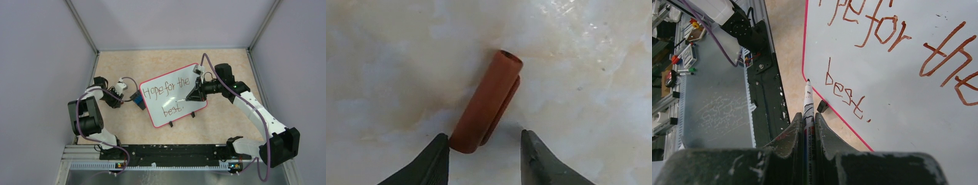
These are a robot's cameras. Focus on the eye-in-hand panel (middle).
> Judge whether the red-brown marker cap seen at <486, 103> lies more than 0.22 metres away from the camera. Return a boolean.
False
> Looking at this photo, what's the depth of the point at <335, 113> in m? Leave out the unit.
0.145
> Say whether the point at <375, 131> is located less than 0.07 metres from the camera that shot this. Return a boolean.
False
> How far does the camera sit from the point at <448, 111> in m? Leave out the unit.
0.147
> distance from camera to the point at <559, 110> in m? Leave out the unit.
0.149
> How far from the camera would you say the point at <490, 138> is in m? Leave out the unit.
0.153
